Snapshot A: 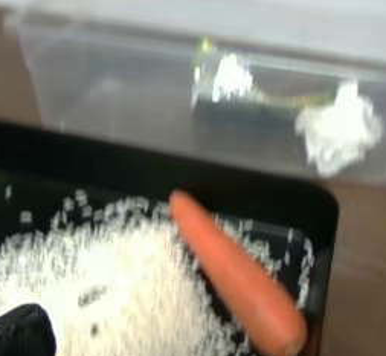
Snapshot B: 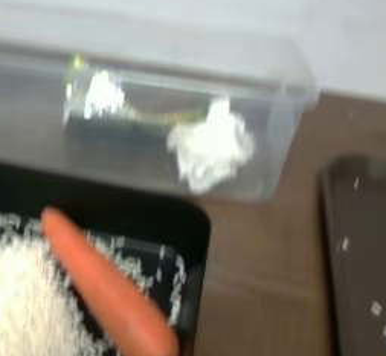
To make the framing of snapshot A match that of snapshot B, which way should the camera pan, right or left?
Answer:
Right
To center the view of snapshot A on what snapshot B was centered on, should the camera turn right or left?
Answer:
Right
